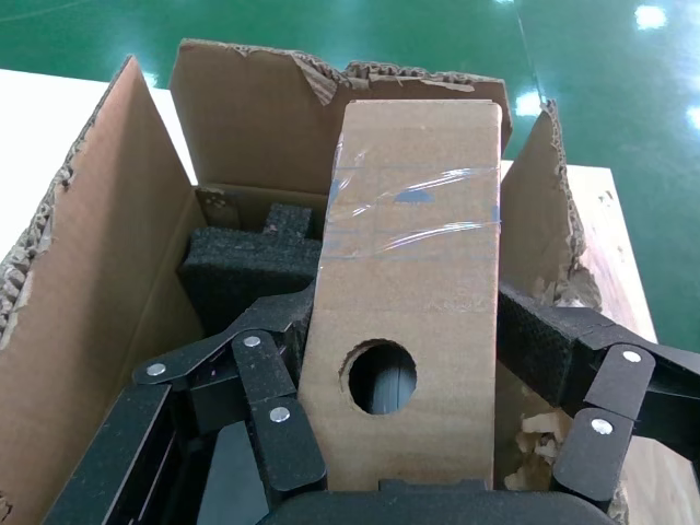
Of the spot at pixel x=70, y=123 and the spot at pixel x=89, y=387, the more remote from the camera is the spot at pixel x=70, y=123.
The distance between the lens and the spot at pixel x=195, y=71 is 37 cm.
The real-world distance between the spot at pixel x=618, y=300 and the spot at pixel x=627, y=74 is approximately 101 cm.
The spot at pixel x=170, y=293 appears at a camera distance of 44 cm.
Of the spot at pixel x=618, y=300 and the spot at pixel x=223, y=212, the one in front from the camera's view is the spot at pixel x=223, y=212.
